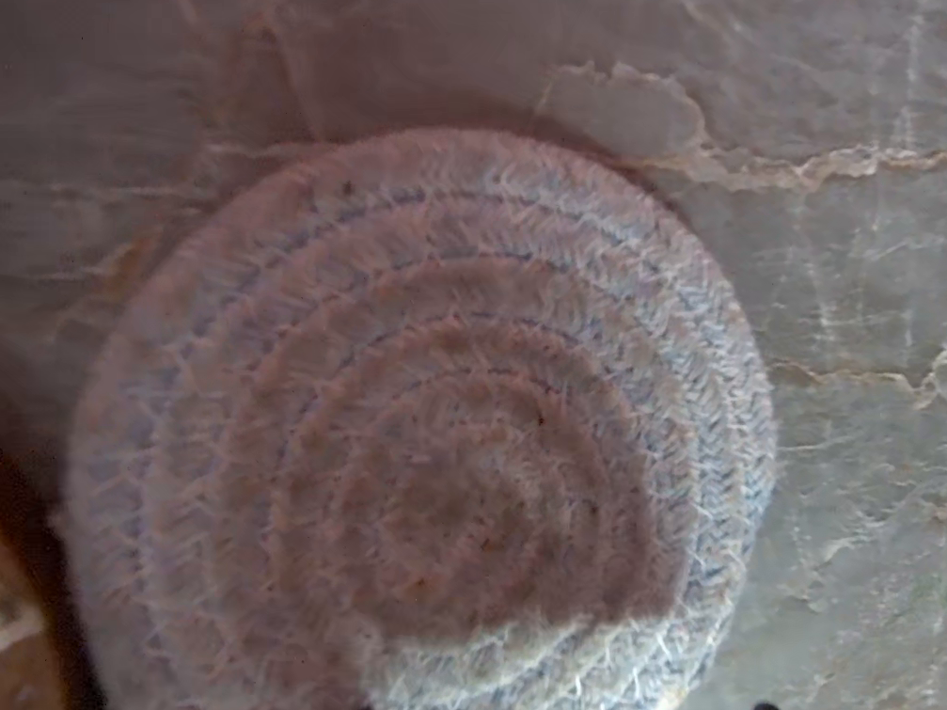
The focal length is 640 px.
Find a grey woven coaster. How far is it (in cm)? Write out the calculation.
Pixel: (417, 468)
Edge pixels: (81, 391), (746, 571)
Apparent span = sqrt((746 - 81)^2 + (571 - 391)^2) = 689 px
Real span: about 10.6 cm
Depth = focal length * real span / apparent span = 640 * 10.6 / 689 = 9.8 cm
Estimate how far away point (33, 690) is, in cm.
7.9
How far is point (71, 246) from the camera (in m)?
0.084
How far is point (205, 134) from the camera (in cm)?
8.7
